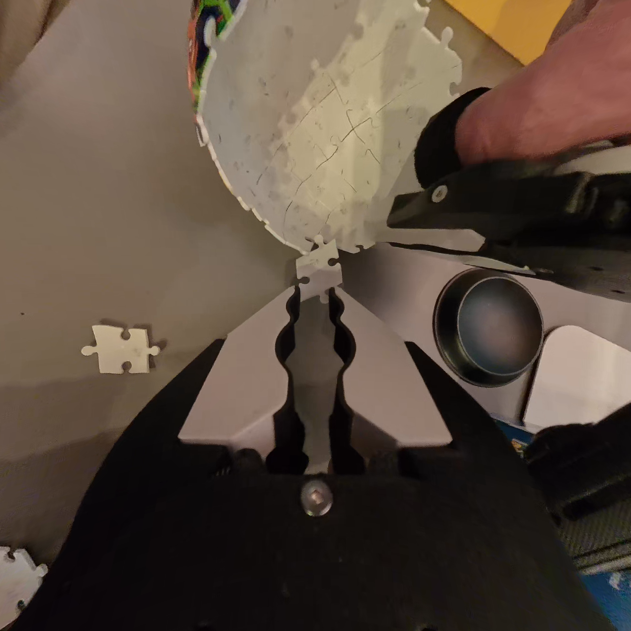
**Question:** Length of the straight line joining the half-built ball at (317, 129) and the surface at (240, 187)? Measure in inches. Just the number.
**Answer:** 2.7

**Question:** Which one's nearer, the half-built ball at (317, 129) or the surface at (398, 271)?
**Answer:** half-built ball at (317, 129)

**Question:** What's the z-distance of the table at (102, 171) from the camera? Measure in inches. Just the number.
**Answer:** 6.4

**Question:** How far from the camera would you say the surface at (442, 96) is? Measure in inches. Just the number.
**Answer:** 5.0

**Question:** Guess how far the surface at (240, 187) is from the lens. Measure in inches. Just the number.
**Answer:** 4.7

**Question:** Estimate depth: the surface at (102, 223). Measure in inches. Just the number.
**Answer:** 6.3

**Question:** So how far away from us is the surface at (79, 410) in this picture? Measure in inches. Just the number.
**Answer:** 5.9

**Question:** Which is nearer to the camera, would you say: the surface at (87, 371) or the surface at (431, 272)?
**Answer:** surface at (87, 371)

